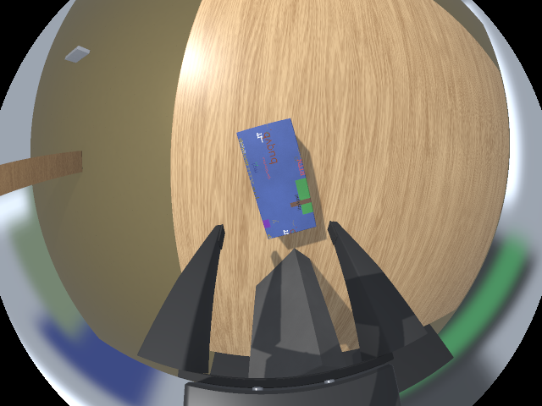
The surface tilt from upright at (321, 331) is 0 degrees.
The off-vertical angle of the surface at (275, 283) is 0 degrees.
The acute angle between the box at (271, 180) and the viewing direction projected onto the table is 13 degrees.
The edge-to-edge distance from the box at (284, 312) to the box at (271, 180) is 0.047m.
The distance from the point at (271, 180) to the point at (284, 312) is 0.145m.
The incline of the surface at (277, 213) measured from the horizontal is 0 degrees.
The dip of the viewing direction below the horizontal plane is 74 degrees.
